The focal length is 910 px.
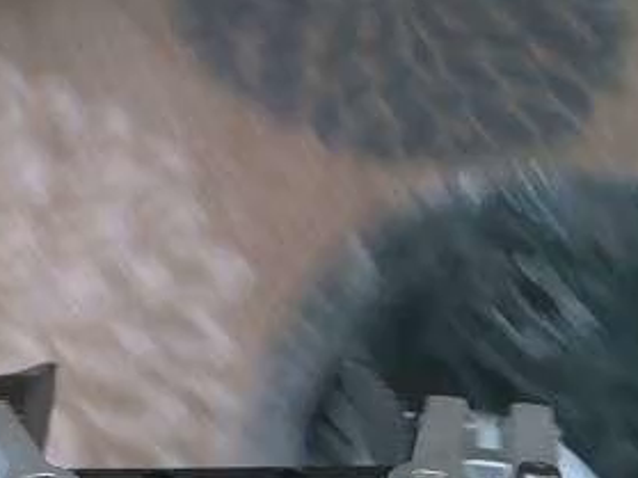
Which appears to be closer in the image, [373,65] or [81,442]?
[81,442]

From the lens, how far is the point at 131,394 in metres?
0.515

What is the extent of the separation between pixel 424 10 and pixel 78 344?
404 millimetres

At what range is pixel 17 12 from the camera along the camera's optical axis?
0.680m

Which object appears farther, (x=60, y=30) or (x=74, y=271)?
(x=60, y=30)

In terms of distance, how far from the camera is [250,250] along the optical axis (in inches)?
23.08

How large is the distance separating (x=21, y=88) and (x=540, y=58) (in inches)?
15.80

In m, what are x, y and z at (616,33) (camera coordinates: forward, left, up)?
(0.763, -0.235, 0.166)

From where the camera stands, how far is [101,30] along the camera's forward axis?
0.682 metres

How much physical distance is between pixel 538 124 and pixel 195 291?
11.55 inches

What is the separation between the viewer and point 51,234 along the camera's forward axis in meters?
0.567

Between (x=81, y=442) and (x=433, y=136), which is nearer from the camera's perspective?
(x=81, y=442)

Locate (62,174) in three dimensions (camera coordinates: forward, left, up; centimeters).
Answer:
(59.5, 17.4, 4.3)

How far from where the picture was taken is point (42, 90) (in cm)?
63.6

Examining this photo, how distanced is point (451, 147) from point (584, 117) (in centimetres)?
10.9

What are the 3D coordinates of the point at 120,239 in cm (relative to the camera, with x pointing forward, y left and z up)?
(57.4, 12.9, 0.0)

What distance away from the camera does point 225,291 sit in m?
0.565

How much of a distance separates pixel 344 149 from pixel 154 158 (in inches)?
5.30

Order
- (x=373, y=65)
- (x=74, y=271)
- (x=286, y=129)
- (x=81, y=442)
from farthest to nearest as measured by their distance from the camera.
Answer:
1. (x=373, y=65)
2. (x=286, y=129)
3. (x=74, y=271)
4. (x=81, y=442)

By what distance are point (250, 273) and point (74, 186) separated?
13.4 cm

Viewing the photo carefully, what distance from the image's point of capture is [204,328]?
54.8 cm

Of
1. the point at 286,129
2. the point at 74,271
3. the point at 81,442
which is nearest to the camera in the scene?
the point at 81,442

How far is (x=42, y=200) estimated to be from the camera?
582 millimetres
